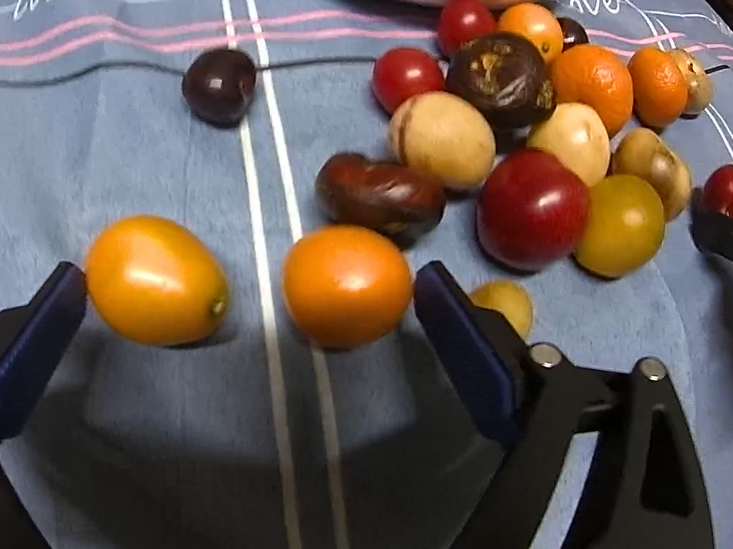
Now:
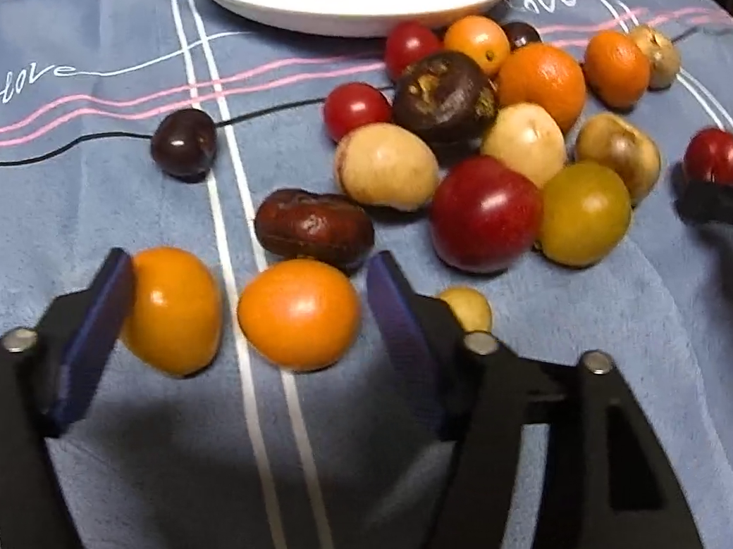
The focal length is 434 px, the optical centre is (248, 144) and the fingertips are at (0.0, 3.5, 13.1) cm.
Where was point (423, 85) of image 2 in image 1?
[486, 63]
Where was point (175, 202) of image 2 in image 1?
[205, 148]
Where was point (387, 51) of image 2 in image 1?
[442, 22]
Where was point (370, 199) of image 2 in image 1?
[429, 171]
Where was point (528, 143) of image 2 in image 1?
[579, 144]
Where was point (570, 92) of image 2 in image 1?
[620, 101]
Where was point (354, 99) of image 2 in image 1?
[409, 64]
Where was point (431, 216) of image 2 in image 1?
[480, 201]
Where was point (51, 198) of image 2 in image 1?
[61, 128]
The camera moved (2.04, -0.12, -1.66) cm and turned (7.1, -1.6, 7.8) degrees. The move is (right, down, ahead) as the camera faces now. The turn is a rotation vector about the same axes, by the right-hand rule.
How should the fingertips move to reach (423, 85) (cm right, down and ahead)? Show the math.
Match in image 1: (486, 63)
Lens distortion: too large to triangulate
Depth ≈ 16.3 cm
Right of the camera ≈ 7.1 cm
Down from the camera ≈ -2.4 cm
Offset = (right, down, depth) - fingertips = (7.1, -2.4, 16.3) - (0.0, 3.5, 13.1) = (7.1, -5.9, 3.2) cm
Between the fingers? no
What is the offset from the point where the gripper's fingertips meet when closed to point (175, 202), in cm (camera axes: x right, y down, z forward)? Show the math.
Match in image 1: (205, 148)
Lens distortion: small
Without the rotation = (205, 148) rotated by (-7.1, 1.6, -7.8) degrees = (221, 207)
Parallax in x = 221 - 175 = 46 px
Pixels from centre = 221 - 248 = -27 px
Depth = (focal length · move right - pixels from centre · move ahead) / parallax = (434 · 2.04 - (-27) · (-1.66)) / 46 = (885.36 - 44.82) / 46 = 840.54 / 46 = 18.3 cm
Right of the camera = (x - centre x) · depth / focal length = (175 - 248) · 18.3 / 434 = -3.1 cm
Down from the camera = (y - centre y) · depth / focal length = (202 - 144) · 18.3 / 434 = 2.4 cm
Offset = (right, down, depth) - fingertips = (-3.1, 2.4, 18.3) - (0.0, 3.5, 13.1) = (-3.1, -1.1, 5.2) cm
Between the fingers? no
